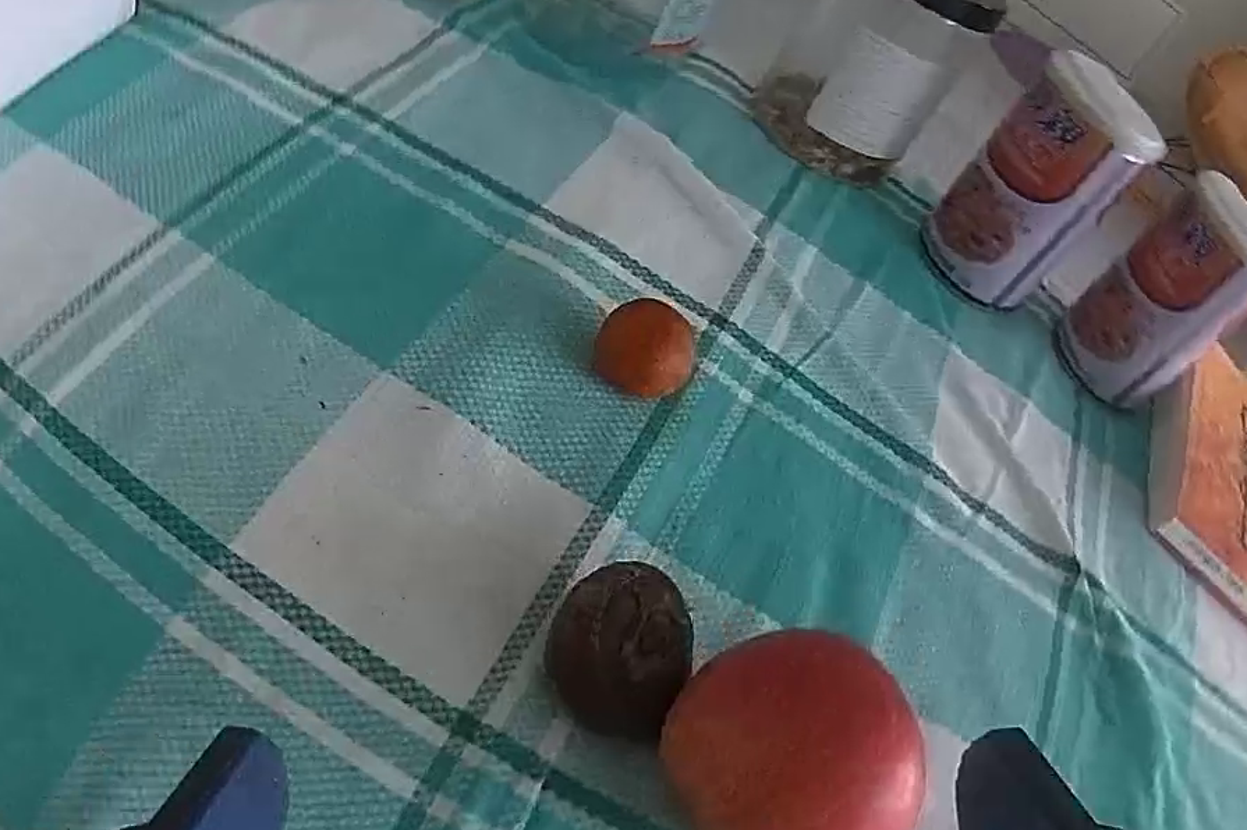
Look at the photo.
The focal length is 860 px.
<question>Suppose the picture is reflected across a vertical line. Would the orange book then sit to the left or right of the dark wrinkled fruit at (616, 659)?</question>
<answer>left</answer>
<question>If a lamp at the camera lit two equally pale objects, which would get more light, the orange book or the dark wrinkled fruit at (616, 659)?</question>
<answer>the dark wrinkled fruit</answer>
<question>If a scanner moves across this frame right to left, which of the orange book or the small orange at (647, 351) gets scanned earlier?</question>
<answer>the orange book</answer>
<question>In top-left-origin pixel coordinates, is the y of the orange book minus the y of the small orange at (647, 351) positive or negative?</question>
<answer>positive</answer>
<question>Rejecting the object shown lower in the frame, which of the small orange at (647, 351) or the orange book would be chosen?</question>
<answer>the small orange</answer>
